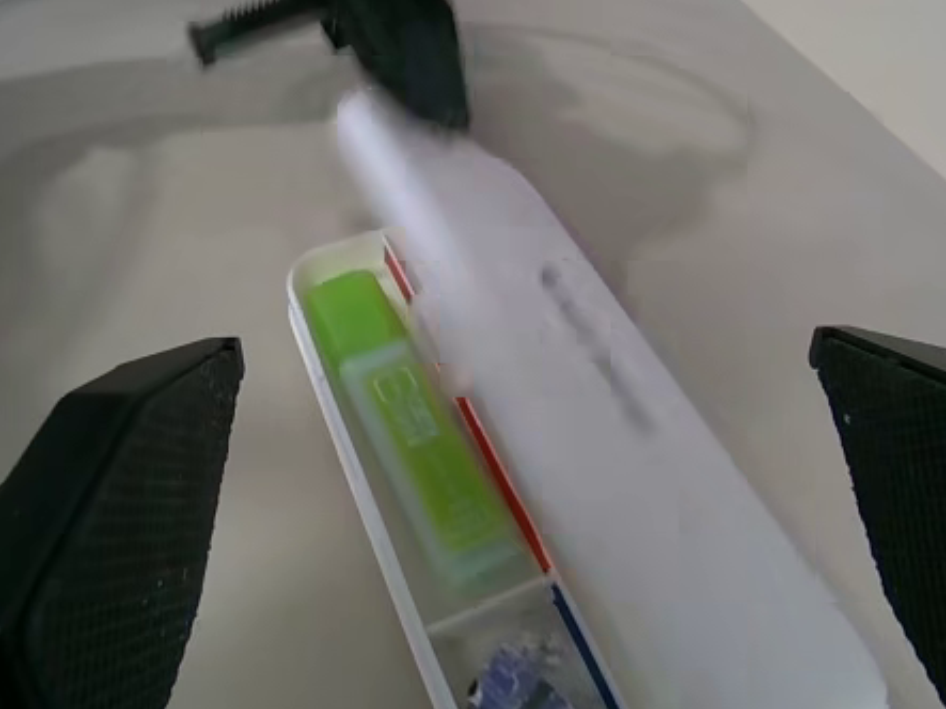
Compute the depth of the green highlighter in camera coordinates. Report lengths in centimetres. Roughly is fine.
Approximately 24 cm.
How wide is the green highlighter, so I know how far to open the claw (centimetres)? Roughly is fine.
Roughly 3 cm.
